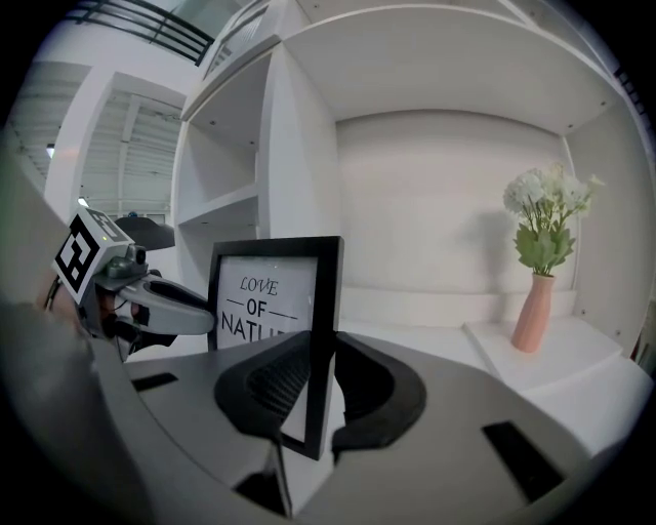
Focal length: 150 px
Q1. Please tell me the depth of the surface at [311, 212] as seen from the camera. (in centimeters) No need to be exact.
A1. 22cm

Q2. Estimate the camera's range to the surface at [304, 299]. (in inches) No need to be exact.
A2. 5in

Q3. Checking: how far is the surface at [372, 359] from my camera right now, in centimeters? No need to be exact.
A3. 7cm

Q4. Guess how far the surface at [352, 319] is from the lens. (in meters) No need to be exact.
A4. 0.36m

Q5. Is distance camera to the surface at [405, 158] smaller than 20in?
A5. yes

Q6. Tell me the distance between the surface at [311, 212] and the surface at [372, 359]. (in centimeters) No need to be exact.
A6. 20cm

